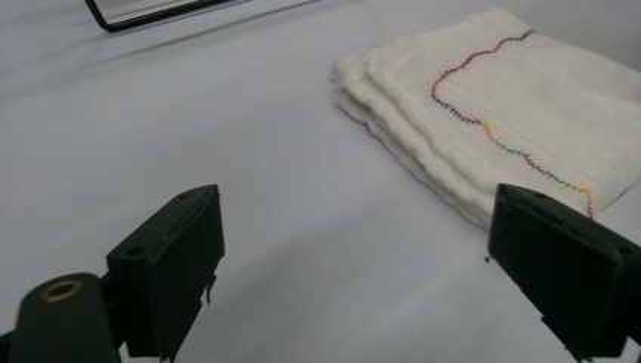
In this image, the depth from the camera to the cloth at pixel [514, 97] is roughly 175 mm.
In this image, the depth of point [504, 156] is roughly 154 mm.
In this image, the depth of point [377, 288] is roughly 132 mm.
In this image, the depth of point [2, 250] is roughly 126 mm.
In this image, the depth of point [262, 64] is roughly 194 mm.
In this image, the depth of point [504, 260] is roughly 86 mm.
